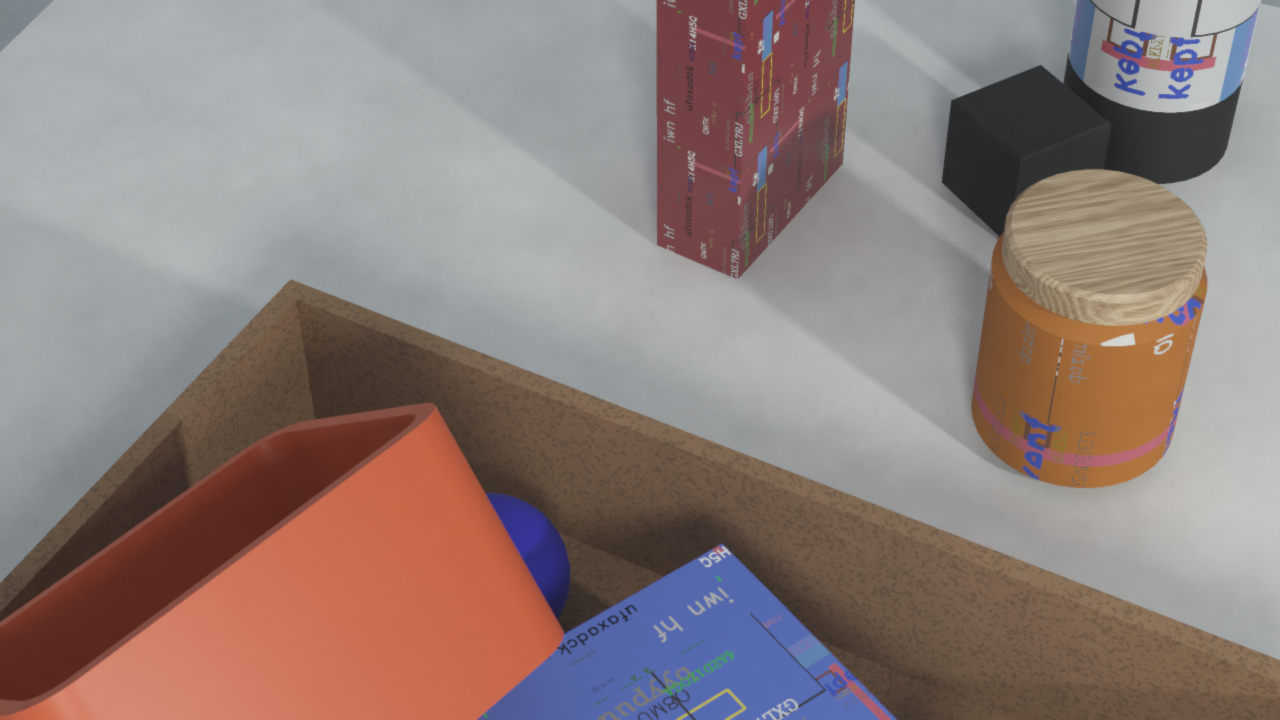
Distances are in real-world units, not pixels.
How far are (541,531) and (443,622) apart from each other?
0.441 ft

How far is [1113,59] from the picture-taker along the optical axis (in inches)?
36.76

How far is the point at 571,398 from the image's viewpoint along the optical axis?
77.4cm

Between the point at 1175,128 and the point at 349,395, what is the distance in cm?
37.5

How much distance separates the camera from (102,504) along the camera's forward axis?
74.1 cm

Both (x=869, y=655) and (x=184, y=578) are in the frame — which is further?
(x=869, y=655)

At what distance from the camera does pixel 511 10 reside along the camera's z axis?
3.490 ft

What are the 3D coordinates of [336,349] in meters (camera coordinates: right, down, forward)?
(-0.112, -0.004, 0.819)

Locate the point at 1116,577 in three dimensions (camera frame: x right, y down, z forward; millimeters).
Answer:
(175, 80, 812)

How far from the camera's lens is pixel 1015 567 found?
718mm

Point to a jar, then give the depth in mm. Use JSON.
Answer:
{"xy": [1089, 328], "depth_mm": 783}

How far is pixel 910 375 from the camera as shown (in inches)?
34.90

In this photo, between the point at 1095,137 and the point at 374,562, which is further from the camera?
the point at 1095,137

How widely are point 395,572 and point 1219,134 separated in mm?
495

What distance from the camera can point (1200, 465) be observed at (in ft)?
2.792

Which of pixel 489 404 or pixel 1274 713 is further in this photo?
pixel 489 404

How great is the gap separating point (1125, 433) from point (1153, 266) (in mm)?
69

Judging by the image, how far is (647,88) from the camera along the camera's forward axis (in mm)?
1020
